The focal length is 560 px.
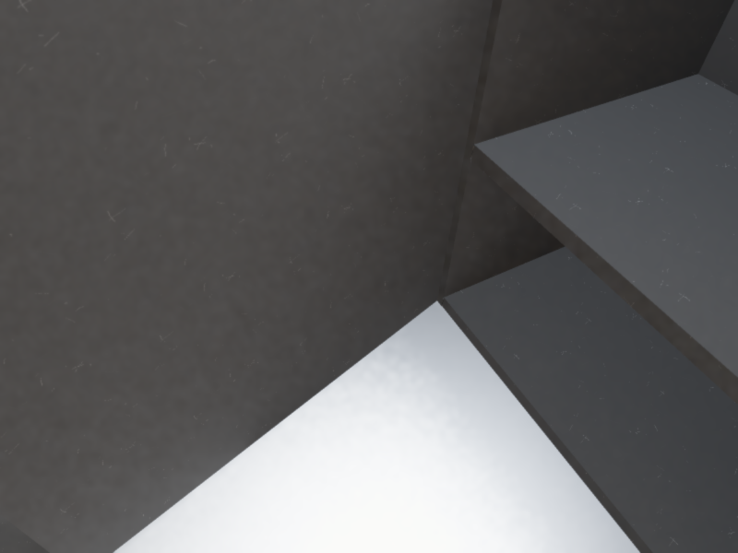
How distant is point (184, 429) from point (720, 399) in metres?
0.474

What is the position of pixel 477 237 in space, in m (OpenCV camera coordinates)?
(0.106, -0.038, 0.544)

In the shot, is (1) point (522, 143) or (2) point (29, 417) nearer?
(2) point (29, 417)

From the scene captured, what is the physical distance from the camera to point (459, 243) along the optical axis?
53.6 cm

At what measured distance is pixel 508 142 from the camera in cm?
45.2

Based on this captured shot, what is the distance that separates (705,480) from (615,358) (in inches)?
5.01

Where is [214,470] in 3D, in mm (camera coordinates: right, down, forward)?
(-129, 162, 465)

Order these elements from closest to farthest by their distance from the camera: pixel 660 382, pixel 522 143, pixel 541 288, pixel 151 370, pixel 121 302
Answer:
pixel 121 302 → pixel 151 370 → pixel 522 143 → pixel 660 382 → pixel 541 288

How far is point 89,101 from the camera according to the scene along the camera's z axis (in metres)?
0.222

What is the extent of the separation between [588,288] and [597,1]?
30.0 cm

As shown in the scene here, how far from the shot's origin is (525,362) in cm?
53.8

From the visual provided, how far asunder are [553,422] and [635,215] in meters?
0.202

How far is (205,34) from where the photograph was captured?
24.0 cm

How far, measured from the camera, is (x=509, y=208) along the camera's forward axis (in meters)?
0.537

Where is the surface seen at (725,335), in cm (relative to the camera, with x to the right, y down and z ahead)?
(20.8, 3.5, 32.5)

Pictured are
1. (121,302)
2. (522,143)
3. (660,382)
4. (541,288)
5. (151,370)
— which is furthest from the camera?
(541,288)

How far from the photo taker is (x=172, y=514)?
448 mm

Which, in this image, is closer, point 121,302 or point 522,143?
point 121,302

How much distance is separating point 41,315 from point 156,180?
83 millimetres

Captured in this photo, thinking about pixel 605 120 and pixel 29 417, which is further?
pixel 605 120

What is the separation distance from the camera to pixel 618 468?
18.44 inches

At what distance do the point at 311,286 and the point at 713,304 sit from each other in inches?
10.37

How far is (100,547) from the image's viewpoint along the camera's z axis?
40.8 centimetres
